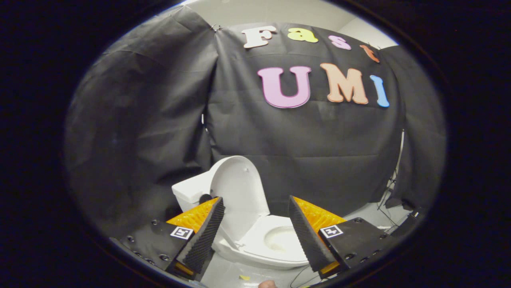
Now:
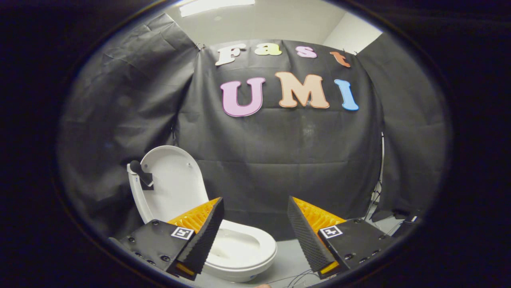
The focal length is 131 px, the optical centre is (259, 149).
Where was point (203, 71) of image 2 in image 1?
[228, 54]
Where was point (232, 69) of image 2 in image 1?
[267, 53]
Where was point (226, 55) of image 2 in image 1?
[255, 37]
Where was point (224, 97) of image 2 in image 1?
[264, 85]
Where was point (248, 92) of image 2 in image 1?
[293, 81]
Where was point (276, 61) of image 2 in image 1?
[316, 49]
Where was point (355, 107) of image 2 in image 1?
[387, 103]
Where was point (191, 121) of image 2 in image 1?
[225, 112]
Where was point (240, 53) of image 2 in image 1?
[272, 35]
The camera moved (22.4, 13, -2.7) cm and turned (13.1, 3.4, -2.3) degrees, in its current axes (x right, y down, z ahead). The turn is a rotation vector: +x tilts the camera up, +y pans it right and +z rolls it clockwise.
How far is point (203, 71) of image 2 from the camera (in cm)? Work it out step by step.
Same point in image 1: (228, 54)
Lens distortion: too large to triangulate
Depth by eye ≈ 78.0 cm
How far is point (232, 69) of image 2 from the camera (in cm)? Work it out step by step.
Same point in image 1: (267, 53)
Lens distortion: too large to triangulate
Depth by eye ≈ 75.6 cm
